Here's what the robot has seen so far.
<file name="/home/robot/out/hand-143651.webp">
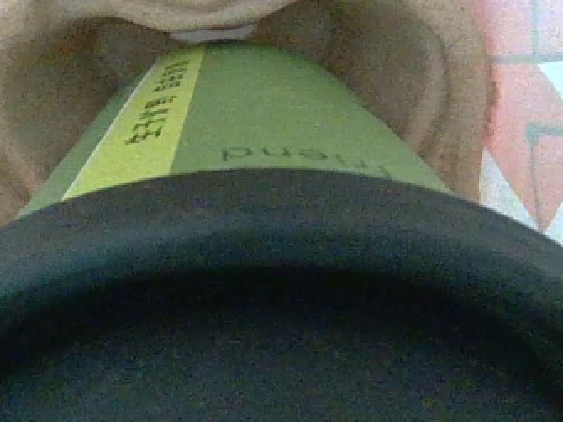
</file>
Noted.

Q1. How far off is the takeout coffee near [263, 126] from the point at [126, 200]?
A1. I get 0.029 metres.

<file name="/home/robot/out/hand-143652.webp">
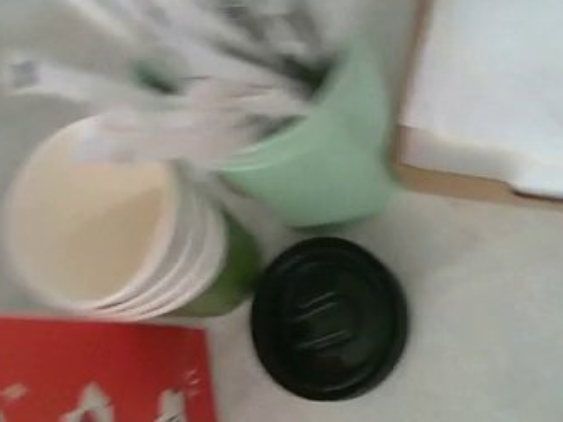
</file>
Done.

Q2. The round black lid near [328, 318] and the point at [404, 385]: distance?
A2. approx 0.057 metres

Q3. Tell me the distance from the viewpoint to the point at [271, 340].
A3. 0.382 metres.

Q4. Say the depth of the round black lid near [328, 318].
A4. The depth is 0.381 metres.

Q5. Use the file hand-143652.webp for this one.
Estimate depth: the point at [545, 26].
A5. 0.363 metres, roughly.

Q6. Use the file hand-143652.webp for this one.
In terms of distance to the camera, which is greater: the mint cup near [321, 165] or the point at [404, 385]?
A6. The point at [404, 385] sits farther back.

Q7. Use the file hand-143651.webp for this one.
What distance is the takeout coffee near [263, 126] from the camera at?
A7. I'd estimate 0.079 metres.

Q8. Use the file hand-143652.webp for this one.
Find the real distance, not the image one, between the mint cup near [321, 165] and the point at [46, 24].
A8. 0.337 metres or so.

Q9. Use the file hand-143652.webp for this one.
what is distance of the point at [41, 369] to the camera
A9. Roughly 0.265 metres from the viewpoint.

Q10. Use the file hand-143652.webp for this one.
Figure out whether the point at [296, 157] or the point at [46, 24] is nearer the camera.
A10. It looks like the point at [296, 157] is nearer.

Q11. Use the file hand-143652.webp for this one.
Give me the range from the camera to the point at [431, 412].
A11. 0.373 metres from the camera.

